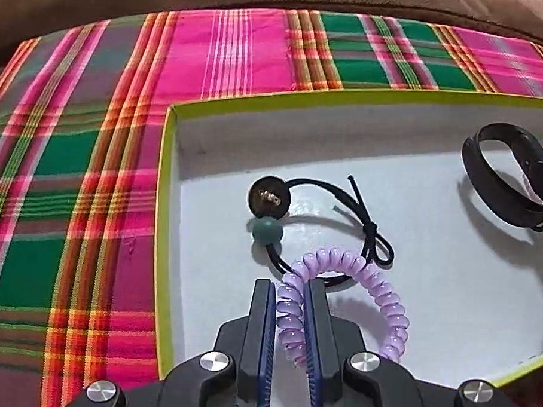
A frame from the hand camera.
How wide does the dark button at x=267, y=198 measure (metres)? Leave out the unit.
0.019
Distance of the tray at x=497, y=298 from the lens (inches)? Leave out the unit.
6.0
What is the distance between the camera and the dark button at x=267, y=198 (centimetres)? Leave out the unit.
16.3
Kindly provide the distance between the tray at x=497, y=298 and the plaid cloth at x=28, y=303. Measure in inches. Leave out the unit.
8.7
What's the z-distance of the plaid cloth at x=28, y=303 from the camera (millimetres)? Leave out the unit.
132
